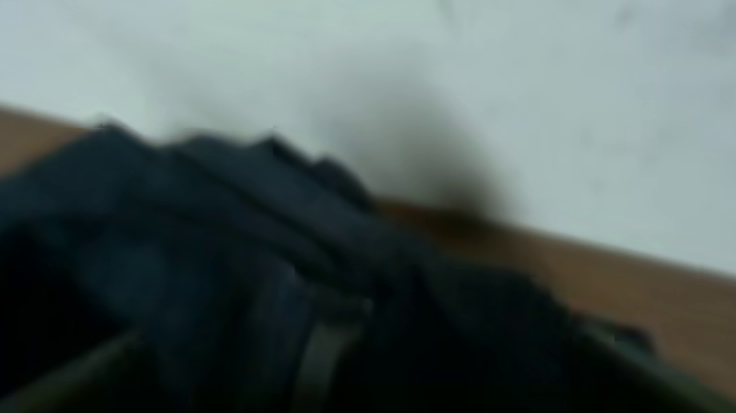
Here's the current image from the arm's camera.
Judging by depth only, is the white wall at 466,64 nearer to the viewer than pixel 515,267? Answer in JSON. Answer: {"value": true}
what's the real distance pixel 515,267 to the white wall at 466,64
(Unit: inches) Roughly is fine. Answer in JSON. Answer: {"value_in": 5}
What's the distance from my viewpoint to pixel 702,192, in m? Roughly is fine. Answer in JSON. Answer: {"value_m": 0.21}
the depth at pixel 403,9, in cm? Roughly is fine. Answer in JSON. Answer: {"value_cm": 18}
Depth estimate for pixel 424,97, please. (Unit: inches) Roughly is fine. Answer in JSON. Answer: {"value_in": 8}
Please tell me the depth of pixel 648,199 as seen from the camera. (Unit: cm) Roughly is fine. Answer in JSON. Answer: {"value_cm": 22}
